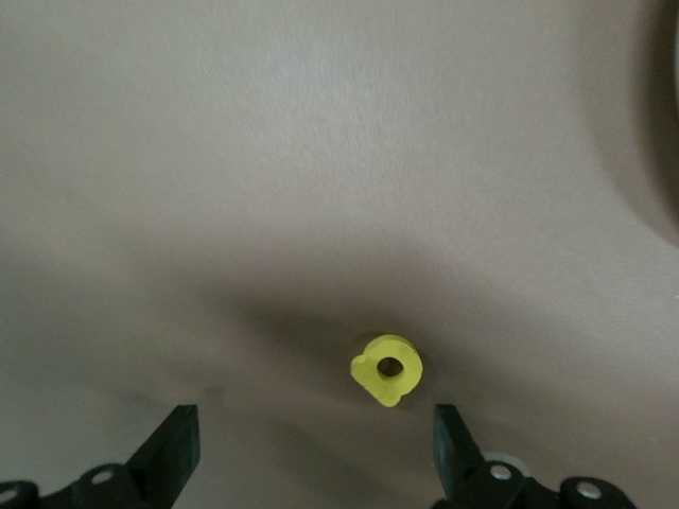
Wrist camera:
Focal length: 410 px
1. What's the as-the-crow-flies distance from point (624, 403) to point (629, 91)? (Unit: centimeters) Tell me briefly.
Measured point to point, point (624, 403) and point (629, 91) are 12.7 cm apart.
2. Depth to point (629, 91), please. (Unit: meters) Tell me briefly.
Point (629, 91) has a depth from the camera of 0.155 m.
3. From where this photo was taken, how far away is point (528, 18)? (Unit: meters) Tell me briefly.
The camera is separated from point (528, 18) by 0.151 m.
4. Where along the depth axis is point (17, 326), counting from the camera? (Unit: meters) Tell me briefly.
Relative to the camera, point (17, 326) sits at a depth of 0.167 m.
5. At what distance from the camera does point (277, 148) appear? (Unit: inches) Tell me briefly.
The distance between the lens and point (277, 148) is 6.2 in.
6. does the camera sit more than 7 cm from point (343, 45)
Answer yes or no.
yes
